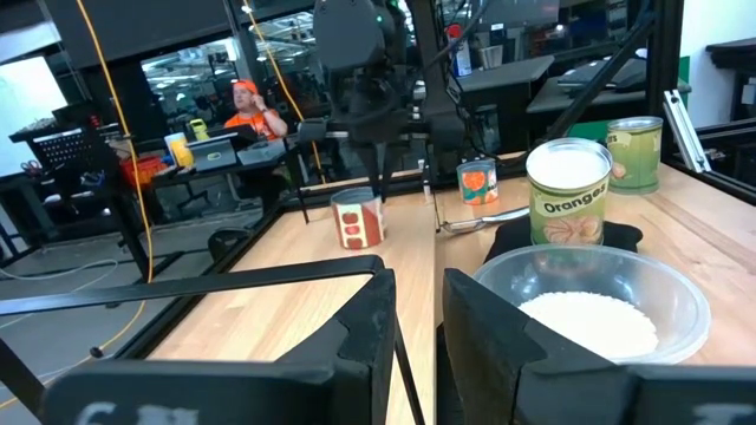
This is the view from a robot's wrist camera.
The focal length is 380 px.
If the image were flipped left-to-right, on which side of the red-and-white can at (356, 204) would the white-topped can at (568, 165) be, right or left?
=> left
Rotate the picture 90 degrees clockwise. Does the white-topped can at (568, 165) end up below or above the red-and-white can at (356, 204)?
=> below
